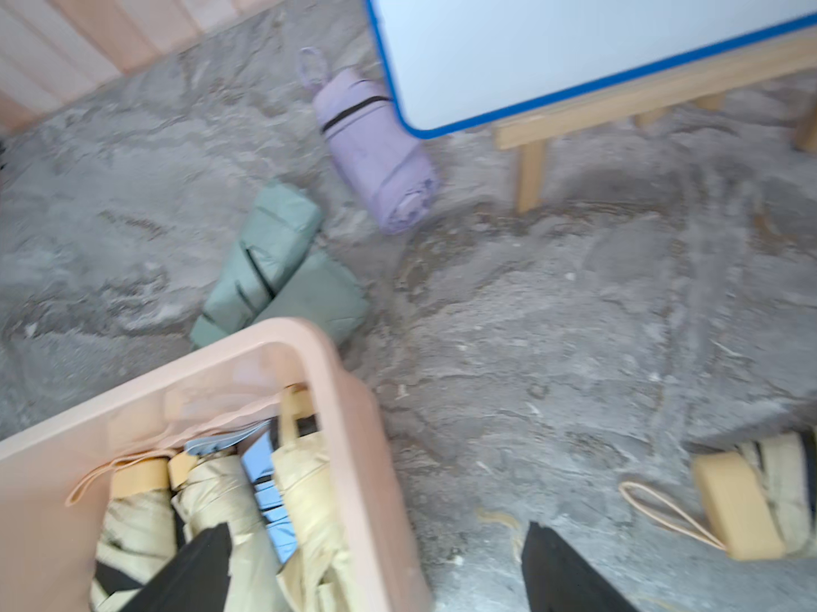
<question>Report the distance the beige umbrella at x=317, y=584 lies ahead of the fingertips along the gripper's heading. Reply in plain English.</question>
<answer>The beige umbrella at x=317, y=584 is 2.9 inches ahead.</answer>
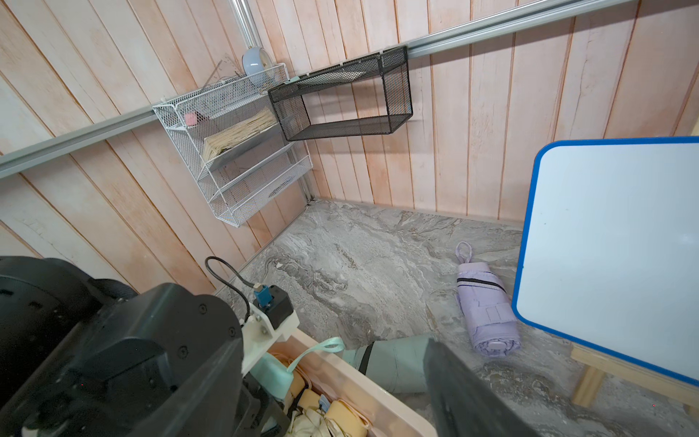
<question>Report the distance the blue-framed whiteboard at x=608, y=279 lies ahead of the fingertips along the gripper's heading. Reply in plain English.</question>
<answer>The blue-framed whiteboard at x=608, y=279 is 5.8 inches ahead.</answer>
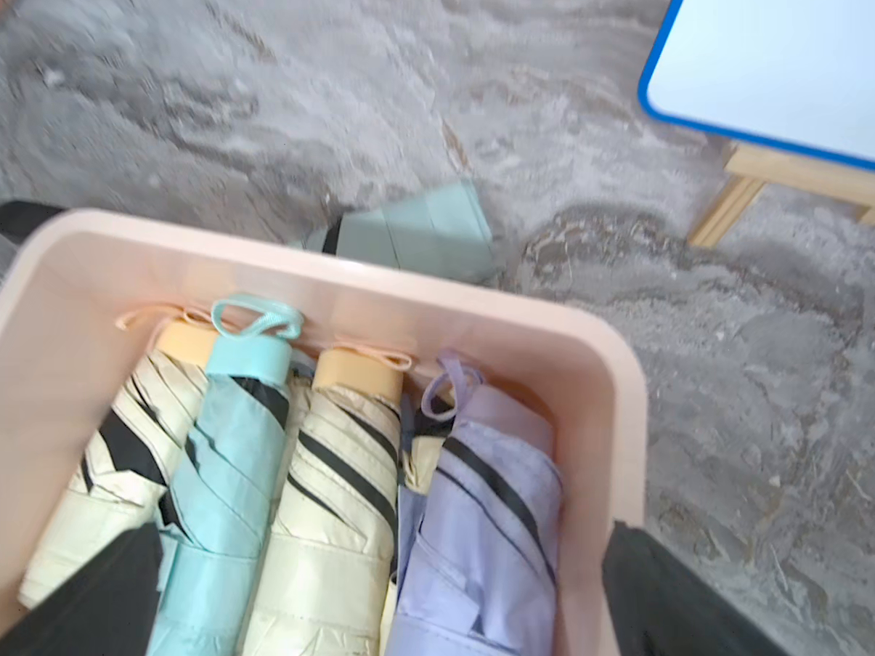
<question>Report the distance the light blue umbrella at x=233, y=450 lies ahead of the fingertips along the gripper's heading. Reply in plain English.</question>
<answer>The light blue umbrella at x=233, y=450 is 4.7 inches ahead.</answer>
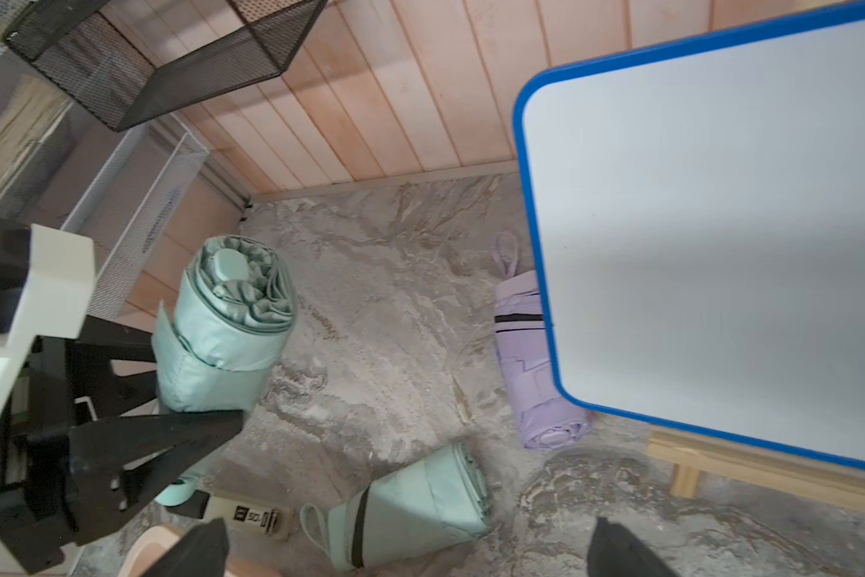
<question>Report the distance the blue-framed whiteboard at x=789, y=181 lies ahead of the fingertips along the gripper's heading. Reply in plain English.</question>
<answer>The blue-framed whiteboard at x=789, y=181 is 4.6 inches ahead.</answer>
